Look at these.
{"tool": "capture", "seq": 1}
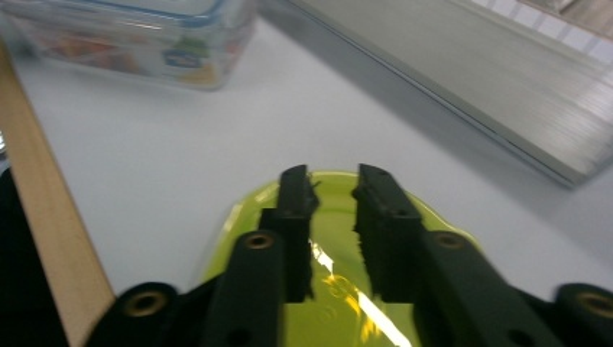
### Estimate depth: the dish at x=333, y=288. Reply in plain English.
Close to 172 millimetres.

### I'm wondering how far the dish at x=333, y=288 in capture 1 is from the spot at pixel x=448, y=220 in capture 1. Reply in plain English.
Roughly 90 millimetres.

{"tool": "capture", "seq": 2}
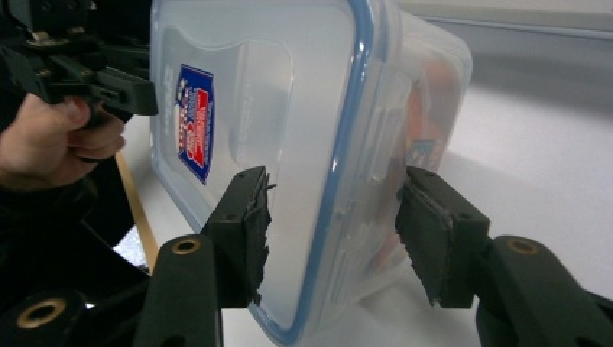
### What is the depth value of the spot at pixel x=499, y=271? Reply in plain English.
The depth is 63 millimetres.

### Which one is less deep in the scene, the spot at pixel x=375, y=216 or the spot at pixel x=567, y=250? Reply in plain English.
The spot at pixel x=375, y=216, by the look of it.

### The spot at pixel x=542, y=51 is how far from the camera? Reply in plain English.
163 millimetres or so.

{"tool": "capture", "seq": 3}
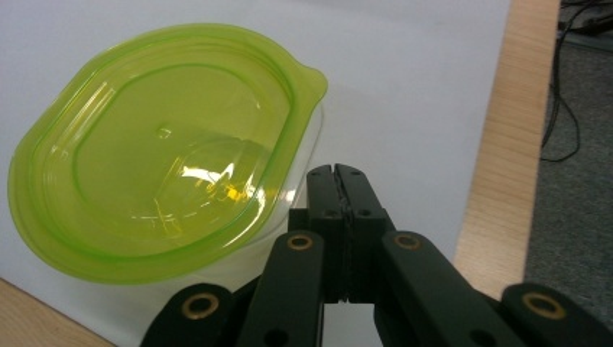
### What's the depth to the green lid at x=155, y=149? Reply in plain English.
About 173 millimetres from the camera.

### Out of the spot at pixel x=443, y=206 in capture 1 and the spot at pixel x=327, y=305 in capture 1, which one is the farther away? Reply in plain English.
The more distant is the spot at pixel x=443, y=206 in capture 1.

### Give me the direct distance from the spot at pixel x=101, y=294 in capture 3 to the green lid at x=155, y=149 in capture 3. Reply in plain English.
Straight line: 78 millimetres.

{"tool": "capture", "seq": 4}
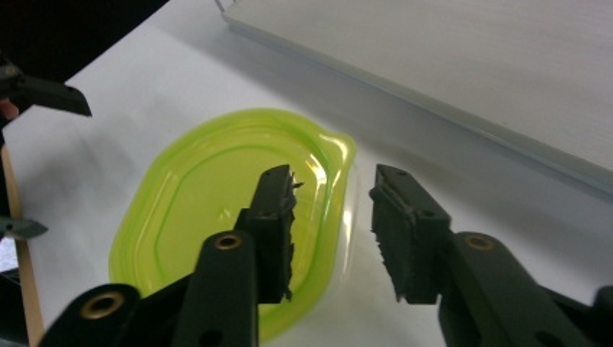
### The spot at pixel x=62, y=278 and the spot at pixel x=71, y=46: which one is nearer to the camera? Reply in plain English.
I'd say the spot at pixel x=62, y=278.

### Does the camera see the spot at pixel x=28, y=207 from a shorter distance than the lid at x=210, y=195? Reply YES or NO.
NO

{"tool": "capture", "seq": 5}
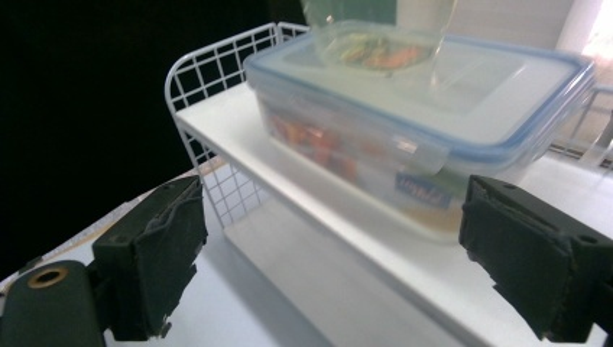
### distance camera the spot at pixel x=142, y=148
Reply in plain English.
1212 millimetres.

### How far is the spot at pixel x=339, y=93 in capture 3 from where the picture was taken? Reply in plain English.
189 millimetres, roughly.

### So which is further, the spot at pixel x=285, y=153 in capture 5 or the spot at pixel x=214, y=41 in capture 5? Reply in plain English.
The spot at pixel x=214, y=41 in capture 5 is further away.

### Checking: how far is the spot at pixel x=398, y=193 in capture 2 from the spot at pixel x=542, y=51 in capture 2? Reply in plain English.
About 133 millimetres.

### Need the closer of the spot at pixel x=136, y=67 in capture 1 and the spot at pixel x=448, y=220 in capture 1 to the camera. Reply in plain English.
The spot at pixel x=448, y=220 in capture 1.

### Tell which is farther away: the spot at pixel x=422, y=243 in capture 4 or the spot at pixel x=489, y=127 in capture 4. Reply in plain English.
That would be the spot at pixel x=489, y=127 in capture 4.

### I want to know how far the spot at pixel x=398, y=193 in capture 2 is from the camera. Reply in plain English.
About 102 millimetres from the camera.

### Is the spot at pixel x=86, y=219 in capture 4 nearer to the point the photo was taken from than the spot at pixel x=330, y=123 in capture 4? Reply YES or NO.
NO

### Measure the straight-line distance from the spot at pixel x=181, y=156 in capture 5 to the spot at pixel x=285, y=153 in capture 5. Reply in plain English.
1179 millimetres or so.

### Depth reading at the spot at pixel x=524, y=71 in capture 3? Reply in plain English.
Around 214 millimetres.

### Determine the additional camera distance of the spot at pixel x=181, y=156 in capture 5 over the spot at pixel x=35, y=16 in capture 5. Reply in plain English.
by 448 millimetres

